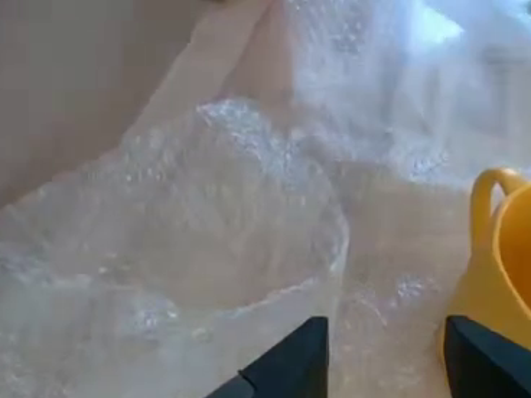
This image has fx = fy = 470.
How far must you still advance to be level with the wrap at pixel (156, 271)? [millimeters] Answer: 152 mm
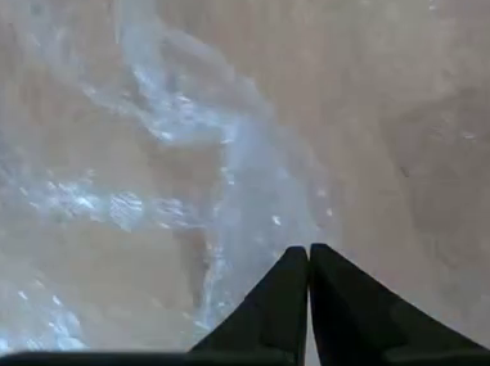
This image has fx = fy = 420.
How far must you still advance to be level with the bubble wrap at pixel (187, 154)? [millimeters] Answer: 51 mm
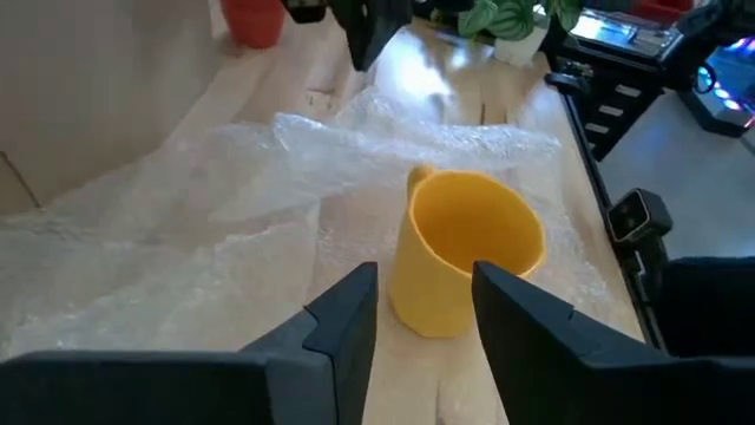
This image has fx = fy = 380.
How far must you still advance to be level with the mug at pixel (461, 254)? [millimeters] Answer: 177 mm
